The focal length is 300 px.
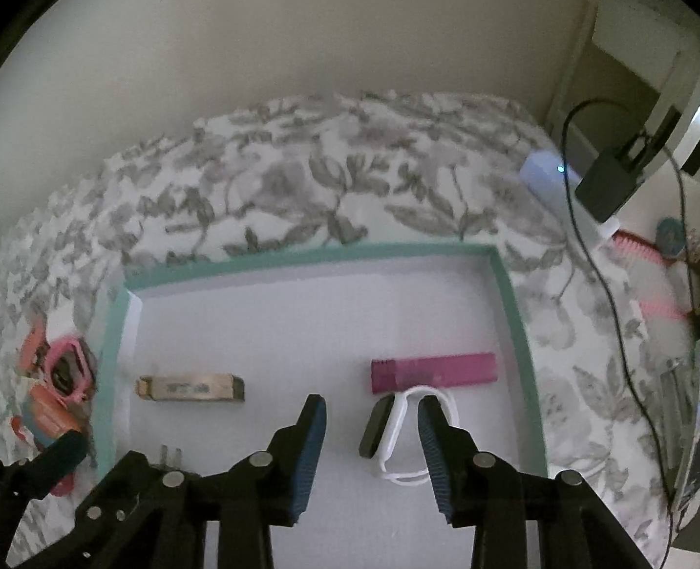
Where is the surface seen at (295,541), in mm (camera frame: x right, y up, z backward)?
(-36, -152, -130)

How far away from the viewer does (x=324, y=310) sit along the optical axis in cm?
20.3

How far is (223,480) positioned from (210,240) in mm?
214

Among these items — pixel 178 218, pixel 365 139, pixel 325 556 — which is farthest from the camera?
pixel 365 139

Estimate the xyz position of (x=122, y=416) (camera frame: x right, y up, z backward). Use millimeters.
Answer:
(-179, -93, -167)

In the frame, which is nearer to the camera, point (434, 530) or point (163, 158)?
point (434, 530)

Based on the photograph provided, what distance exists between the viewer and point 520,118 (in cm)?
33.9

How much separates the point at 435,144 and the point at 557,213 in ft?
0.477

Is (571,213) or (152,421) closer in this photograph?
(152,421)

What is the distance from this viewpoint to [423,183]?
0.858 feet

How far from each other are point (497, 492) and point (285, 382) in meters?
0.149

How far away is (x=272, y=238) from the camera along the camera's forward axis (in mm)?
237

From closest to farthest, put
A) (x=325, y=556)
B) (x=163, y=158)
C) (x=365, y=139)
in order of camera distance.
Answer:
(x=325, y=556) < (x=365, y=139) < (x=163, y=158)

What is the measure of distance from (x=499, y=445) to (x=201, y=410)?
0.650 feet

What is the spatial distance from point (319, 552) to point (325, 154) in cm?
33.3

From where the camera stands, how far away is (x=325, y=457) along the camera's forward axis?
15.7cm

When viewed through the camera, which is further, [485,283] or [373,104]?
[373,104]

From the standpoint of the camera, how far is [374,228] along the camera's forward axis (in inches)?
9.38

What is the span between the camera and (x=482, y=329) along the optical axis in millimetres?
190

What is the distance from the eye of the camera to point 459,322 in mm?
193

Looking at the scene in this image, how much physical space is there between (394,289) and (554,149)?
32.0 centimetres

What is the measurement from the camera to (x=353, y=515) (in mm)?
138

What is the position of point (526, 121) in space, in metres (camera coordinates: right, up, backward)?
(0.247, 0.248, -0.335)
